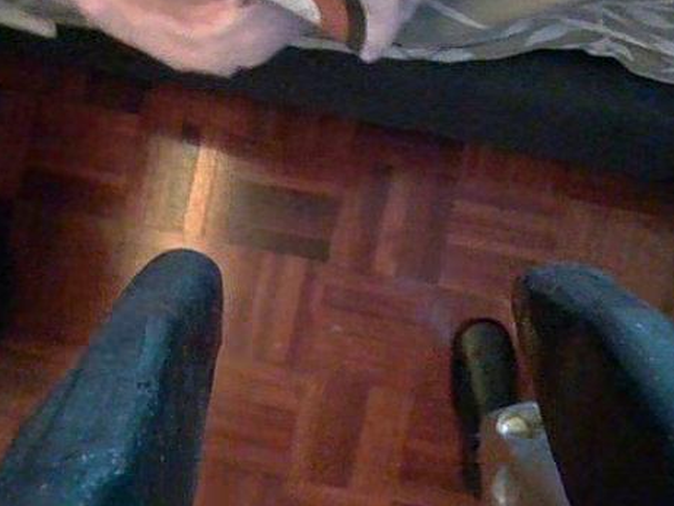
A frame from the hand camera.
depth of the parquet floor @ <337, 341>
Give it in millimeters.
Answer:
Approximately 674 mm.
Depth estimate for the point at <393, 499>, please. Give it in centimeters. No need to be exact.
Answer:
It's 68 cm away.
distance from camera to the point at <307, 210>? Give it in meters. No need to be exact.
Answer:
0.67 m or so.
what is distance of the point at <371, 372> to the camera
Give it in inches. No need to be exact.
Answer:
Roughly 26 in from the viewpoint.
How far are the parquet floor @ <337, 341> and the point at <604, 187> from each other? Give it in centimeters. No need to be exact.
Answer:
I get 35 cm.
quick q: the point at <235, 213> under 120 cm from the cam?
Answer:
yes
